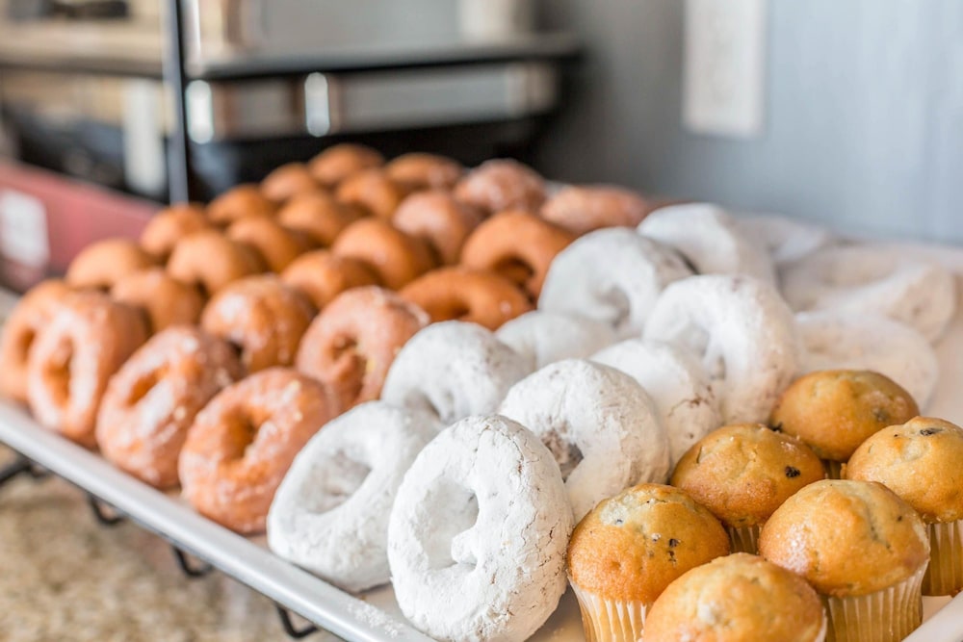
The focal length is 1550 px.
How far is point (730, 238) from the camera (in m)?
0.885
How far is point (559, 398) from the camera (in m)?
0.702
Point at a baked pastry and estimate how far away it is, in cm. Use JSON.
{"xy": [746, 475], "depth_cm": 67.1}
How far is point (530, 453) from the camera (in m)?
0.657
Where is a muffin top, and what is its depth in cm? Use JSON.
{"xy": [641, 542], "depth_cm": 63.4}
